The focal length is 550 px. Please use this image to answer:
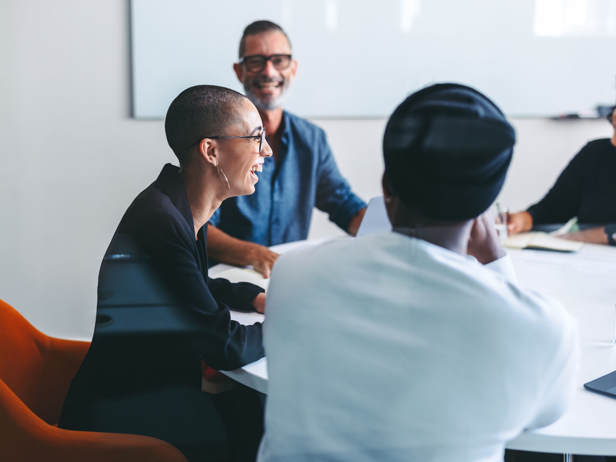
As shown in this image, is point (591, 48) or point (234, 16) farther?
point (591, 48)

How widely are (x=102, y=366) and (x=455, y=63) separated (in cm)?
227

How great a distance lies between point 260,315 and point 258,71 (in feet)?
2.08

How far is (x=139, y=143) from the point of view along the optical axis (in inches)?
39.2

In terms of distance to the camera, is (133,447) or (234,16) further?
(234,16)

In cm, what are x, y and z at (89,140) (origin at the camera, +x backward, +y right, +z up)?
(-140, -56, 23)

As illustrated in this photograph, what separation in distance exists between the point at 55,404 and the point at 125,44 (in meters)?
1.17

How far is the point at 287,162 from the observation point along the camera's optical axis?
1591 mm

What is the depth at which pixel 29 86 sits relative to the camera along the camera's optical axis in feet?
4.99

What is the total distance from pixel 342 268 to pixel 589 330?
0.75 meters

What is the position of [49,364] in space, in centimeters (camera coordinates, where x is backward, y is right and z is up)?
(-116, -55, -28)

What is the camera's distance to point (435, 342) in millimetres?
584

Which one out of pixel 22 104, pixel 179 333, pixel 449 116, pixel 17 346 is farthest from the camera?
pixel 22 104

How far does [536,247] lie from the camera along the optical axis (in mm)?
1778

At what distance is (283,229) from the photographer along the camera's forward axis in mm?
1615

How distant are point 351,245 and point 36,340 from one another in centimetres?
84

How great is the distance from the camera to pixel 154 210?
2.71 ft

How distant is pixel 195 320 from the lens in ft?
2.82

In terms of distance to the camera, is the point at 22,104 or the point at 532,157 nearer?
the point at 22,104

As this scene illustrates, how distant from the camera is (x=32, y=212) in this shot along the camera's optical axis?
1.22 meters

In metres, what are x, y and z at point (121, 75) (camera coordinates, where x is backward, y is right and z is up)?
(-1.74, -0.59, 0.49)

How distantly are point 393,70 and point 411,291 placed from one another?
7.11 feet

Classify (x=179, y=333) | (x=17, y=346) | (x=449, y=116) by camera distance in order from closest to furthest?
(x=449, y=116) → (x=179, y=333) → (x=17, y=346)
